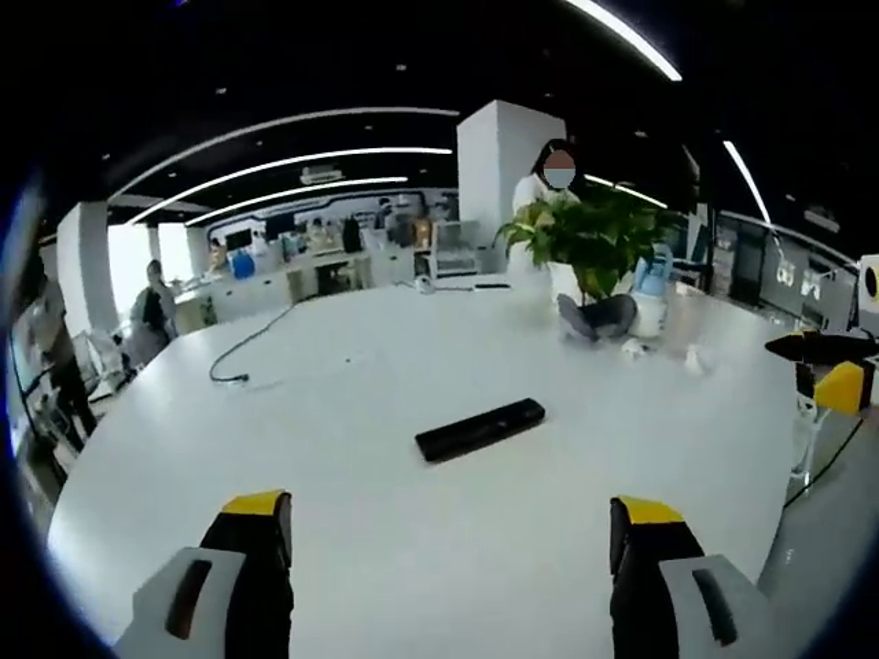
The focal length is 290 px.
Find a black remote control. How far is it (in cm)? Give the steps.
Location: (480, 429)
Endpoints: (476, 414), (487, 446)
Apparent size = sqrt((487 - 476)**2 + (446 - 414)**2) = 34 px
Real size ~ 3.7 cm
Distance = focal length * real size / apparent size = 290 * 3.7 / 34 = 31.6 cm
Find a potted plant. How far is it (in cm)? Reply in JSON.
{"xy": [588, 247], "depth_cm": 51.8}
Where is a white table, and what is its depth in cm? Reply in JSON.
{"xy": [344, 398], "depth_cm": 38.1}
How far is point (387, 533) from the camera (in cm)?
19.9
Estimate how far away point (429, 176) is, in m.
5.21
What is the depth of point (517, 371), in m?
0.43
